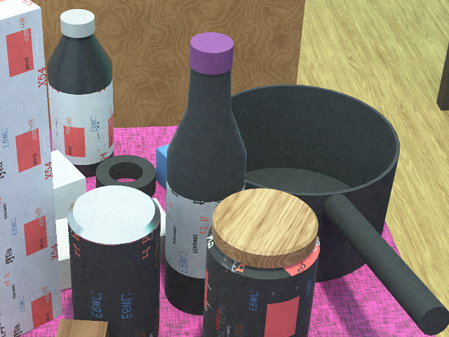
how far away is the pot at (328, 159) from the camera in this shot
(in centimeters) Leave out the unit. 92.3
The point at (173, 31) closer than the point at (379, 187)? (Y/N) N
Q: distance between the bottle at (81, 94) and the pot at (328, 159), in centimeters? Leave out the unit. 24.3
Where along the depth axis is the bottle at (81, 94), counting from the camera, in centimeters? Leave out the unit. 86.5
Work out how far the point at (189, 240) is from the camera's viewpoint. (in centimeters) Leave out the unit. 73.2
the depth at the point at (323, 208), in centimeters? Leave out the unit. 76.1
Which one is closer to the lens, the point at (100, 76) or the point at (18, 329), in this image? point at (18, 329)
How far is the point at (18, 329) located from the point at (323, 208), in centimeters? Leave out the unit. 25.4
